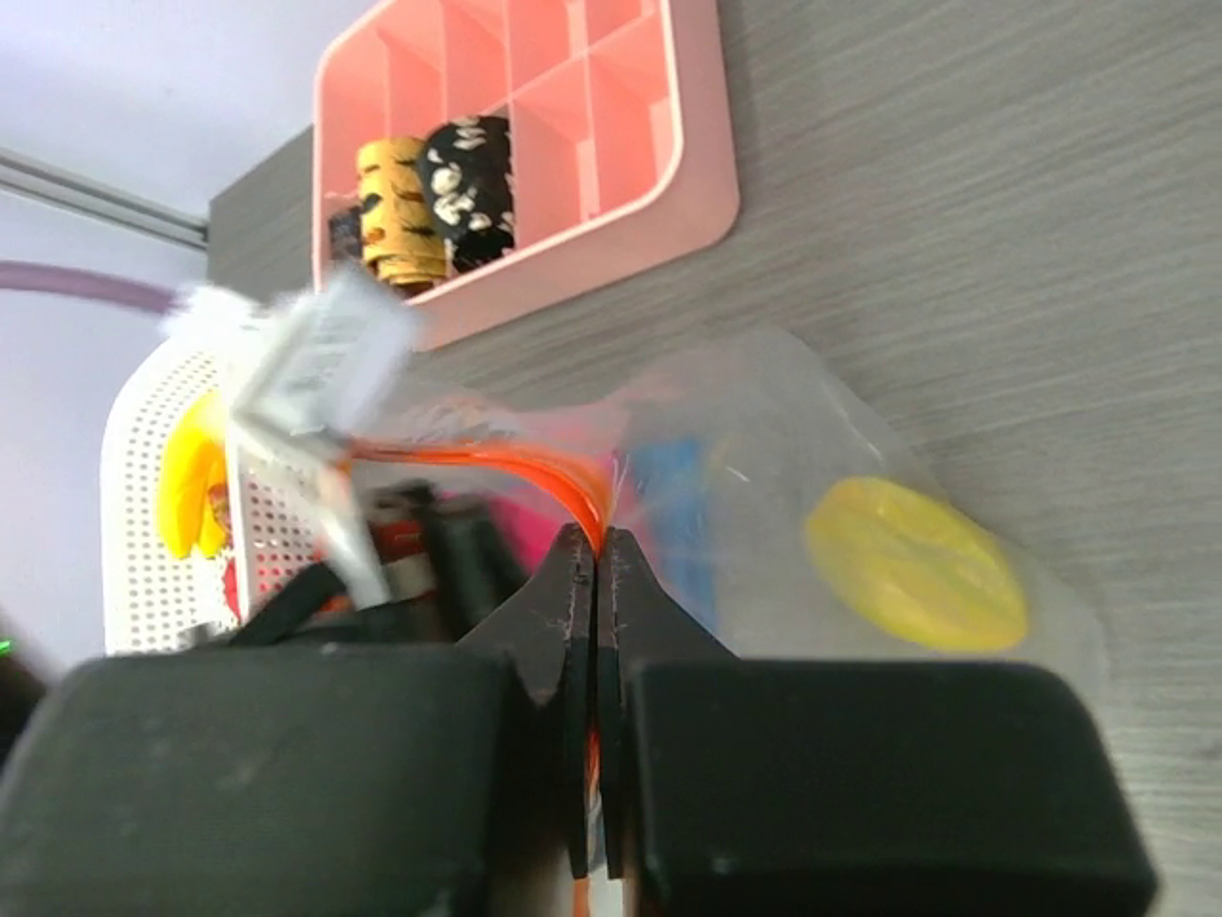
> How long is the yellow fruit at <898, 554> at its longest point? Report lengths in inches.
4 inches.
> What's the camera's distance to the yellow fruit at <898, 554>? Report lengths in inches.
14 inches.
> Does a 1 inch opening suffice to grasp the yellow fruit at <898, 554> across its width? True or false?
False.
